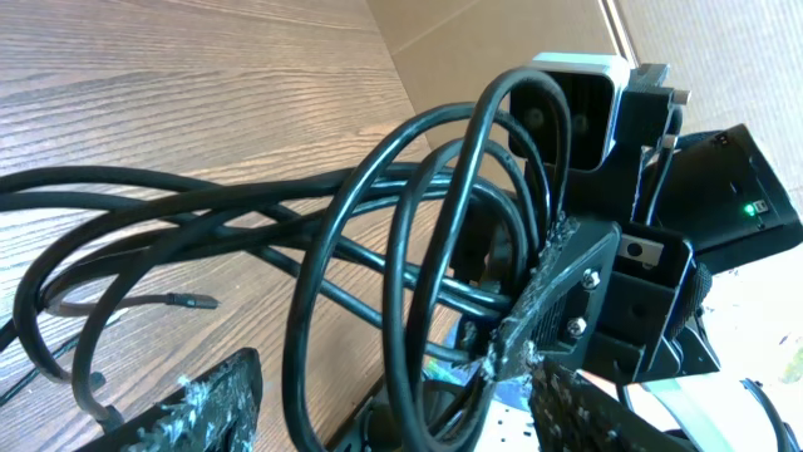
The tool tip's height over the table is 363mm.
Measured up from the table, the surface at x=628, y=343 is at 392mm.
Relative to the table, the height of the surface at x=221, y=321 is 0mm.
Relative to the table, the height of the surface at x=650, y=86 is 430mm.
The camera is 425mm above the table.
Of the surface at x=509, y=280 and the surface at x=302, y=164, the surface at x=302, y=164 is lower.
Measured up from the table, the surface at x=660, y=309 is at 408mm.
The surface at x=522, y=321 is 377mm above the table.
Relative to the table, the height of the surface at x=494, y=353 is 369mm.
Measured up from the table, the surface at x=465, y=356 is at 358mm.
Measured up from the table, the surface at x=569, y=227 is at 388mm.
